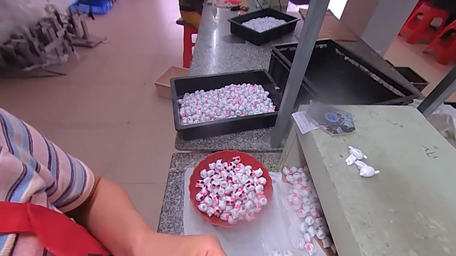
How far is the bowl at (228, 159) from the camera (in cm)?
62.9
